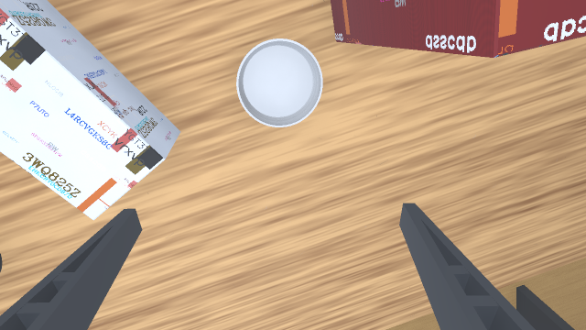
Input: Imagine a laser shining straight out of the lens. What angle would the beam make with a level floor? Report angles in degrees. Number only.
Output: 66
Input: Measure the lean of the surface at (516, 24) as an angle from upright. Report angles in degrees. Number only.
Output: 90
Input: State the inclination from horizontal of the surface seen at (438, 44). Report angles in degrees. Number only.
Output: 90
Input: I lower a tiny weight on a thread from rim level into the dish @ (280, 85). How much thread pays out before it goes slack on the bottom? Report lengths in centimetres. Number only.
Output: 1.4
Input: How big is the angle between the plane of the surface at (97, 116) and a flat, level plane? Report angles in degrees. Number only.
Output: 0
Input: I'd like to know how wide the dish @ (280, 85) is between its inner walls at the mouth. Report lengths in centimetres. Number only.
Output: 6.9
